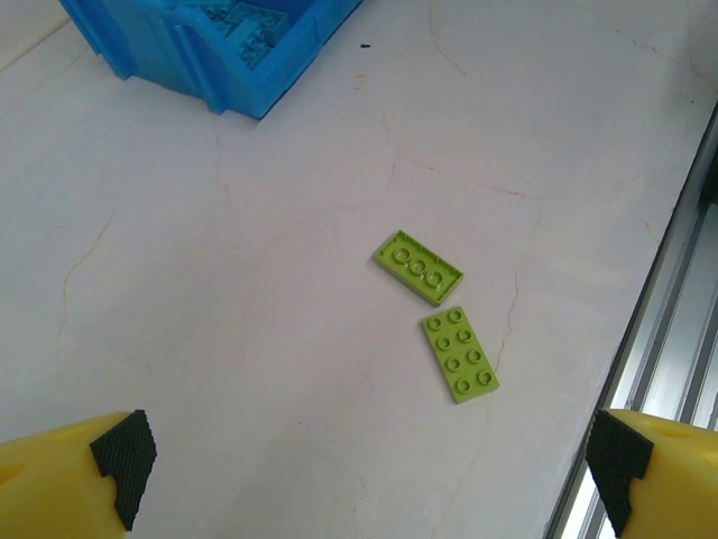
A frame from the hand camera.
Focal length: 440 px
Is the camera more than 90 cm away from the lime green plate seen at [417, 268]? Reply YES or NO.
NO
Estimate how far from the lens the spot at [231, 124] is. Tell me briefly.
The depth at the spot at [231, 124] is 44.4 cm.
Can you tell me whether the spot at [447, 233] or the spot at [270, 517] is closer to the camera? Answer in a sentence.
The nearer to the camera, of the spot at [447, 233] and the spot at [270, 517], is the spot at [270, 517].
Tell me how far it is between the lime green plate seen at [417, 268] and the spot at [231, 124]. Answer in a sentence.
The distance separating the lime green plate seen at [417, 268] and the spot at [231, 124] is roughly 24.8 cm.
